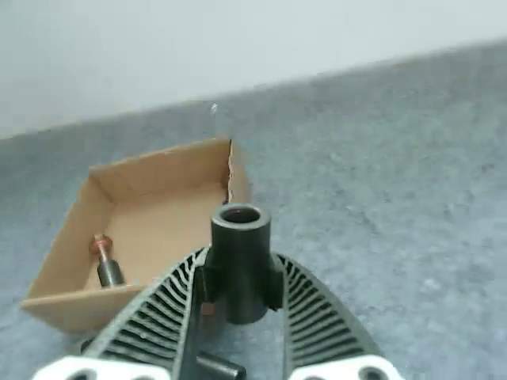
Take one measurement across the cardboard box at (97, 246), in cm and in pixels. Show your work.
True size ≈ 21.0 cm
Edge pixels: (21, 306), (231, 142)
Size in the image = √((231 − 21)² + (306 − 142)²) = 266 px
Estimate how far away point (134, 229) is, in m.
0.36
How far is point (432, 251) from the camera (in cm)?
25.4
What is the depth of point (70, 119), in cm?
56.4
